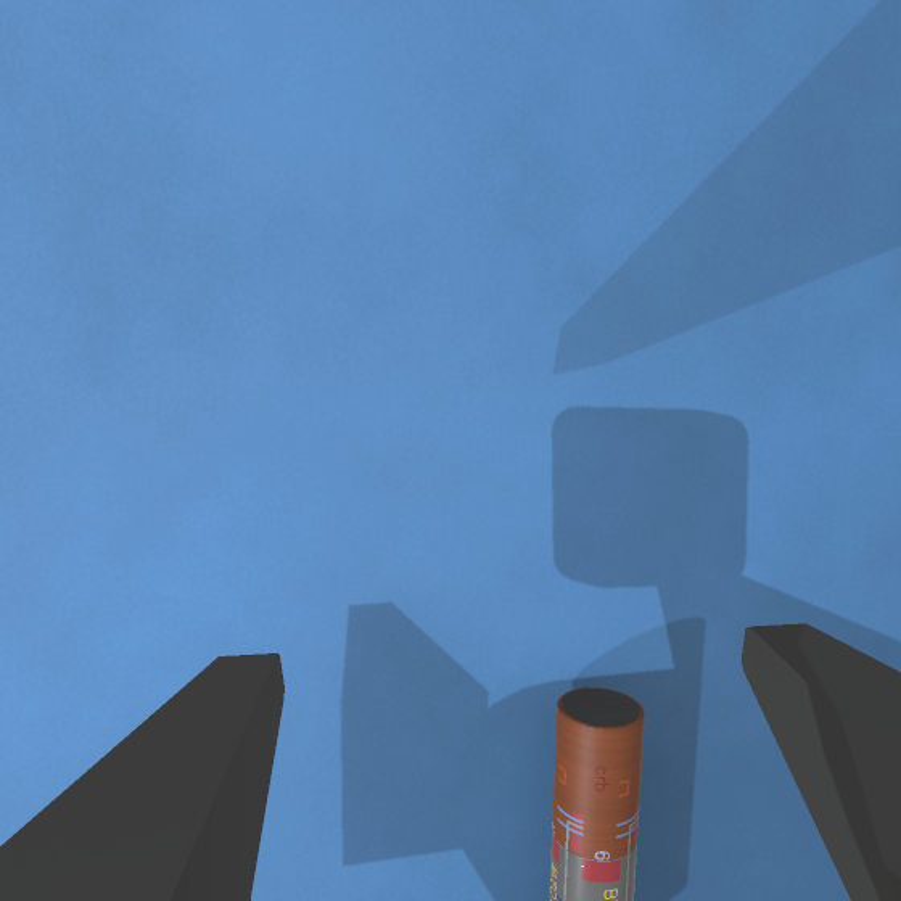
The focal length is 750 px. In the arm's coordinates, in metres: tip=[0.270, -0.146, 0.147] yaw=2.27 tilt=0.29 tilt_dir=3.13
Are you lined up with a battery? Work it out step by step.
Battery: at (596, 795)
Where the gripper would land: (435, 551)
Error right in the picture ≈ 0.028 m
Error up in the picture ≈ -0.049 m
Picture right, in the arm's axes = (cos(yaw), sin(yaw)) = (cos(2.27), sin(2.27)) = (-0.644, 0.765)
Picture up, in the arm's axes = (-sin(yaw), cos(yaw)) = (-0.765, -0.644)
Move = error right × picture right + error up × picture up = 0.028 × (-0.644, 0.765) + (-0.049) × (-0.765, -0.644) = (0.019, 0.053) m
New position = tip + move = (0.270, -0.146) + (0.019, 0.053) = (0.289, -0.093) m
Distance to move = √(0.019² + 0.053²) = 0.056 m
Lined up (within 0.02 m)? 0.056 ≥ 0.02, so no
